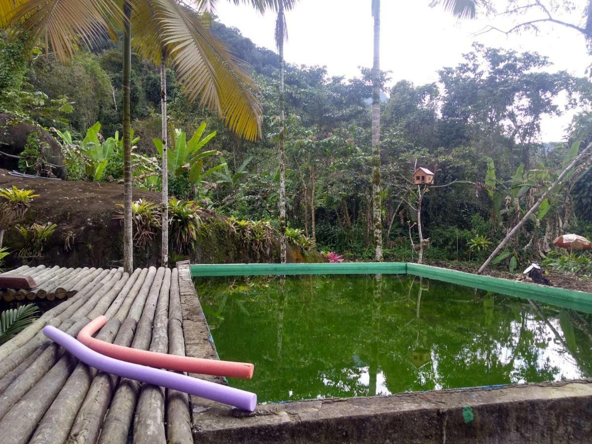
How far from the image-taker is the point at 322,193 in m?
11.6

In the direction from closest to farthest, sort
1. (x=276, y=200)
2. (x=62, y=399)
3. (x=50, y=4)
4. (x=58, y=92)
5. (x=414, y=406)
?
(x=62, y=399) < (x=414, y=406) < (x=50, y=4) < (x=276, y=200) < (x=58, y=92)

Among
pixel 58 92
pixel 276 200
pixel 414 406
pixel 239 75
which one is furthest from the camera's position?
pixel 58 92

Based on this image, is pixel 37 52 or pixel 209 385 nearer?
pixel 209 385

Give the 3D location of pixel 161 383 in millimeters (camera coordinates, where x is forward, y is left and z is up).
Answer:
(1469, 504, -604)

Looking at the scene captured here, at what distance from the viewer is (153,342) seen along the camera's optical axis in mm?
2076

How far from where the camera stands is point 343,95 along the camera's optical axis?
13.4 metres

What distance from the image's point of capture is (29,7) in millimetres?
3062

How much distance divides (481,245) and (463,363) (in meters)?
8.80

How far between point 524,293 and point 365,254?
5746mm

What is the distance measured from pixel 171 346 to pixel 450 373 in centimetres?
207

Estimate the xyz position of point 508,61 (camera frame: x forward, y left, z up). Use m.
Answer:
(11.96, -6.50, 4.90)

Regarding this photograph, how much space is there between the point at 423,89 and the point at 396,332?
421 inches

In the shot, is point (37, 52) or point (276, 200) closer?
point (37, 52)

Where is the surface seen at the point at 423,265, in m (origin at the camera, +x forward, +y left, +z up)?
(7.55, -2.45, -0.84)

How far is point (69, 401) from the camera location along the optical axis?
132 centimetres

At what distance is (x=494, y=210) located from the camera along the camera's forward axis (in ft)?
35.3

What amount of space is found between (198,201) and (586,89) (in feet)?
37.0

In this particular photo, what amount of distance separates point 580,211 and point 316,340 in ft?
33.3

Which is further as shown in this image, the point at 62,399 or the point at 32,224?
the point at 32,224

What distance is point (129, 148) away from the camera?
4633mm

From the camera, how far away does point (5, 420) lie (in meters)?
1.16

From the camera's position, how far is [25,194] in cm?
634
